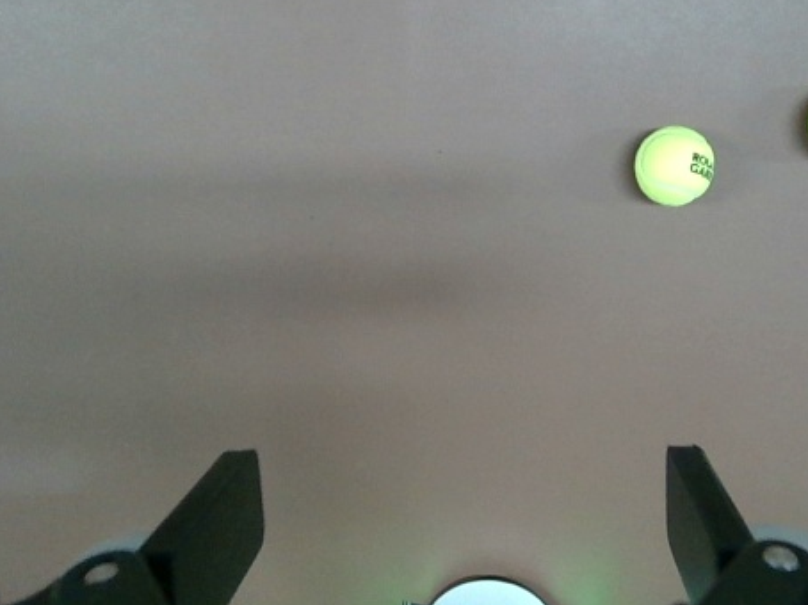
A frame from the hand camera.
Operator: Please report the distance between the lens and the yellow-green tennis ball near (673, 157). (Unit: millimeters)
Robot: 574
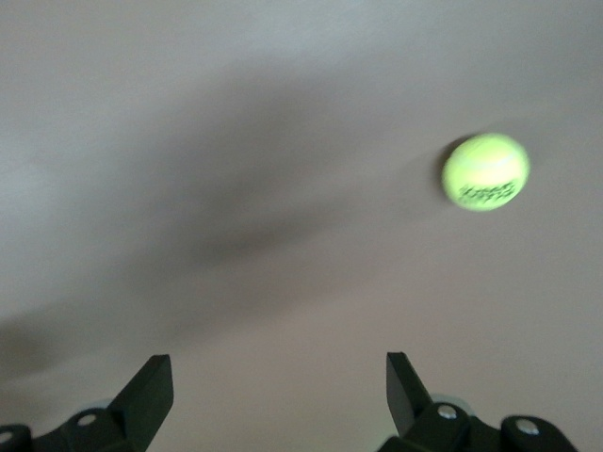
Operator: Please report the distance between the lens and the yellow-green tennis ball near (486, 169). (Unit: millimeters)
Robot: 313
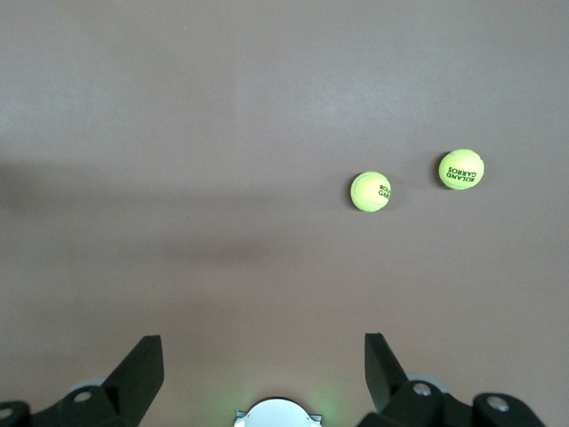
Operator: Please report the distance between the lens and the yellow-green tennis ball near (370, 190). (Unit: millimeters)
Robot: 568
